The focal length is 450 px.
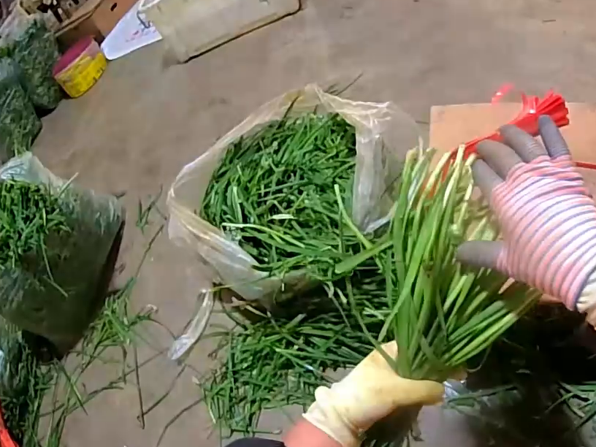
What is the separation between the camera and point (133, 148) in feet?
5.474

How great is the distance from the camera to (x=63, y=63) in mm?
1917

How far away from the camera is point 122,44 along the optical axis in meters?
2.155

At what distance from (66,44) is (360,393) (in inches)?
88.73

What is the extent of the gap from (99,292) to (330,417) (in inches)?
43.14

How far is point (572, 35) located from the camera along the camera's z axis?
1217 mm

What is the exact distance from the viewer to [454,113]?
77.2 cm

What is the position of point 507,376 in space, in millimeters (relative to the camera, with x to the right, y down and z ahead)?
(411, 311, 796)

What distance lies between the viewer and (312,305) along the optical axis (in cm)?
94.3

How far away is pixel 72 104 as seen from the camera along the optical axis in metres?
2.126

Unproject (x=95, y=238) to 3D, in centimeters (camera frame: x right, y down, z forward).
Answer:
(-62.5, 2.7, 126.7)

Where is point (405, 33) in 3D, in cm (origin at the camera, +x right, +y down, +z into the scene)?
(33.0, -67.6, 146.4)

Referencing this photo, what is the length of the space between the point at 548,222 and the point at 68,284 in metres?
1.266

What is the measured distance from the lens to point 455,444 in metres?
0.787

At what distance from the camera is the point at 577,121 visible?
685 millimetres
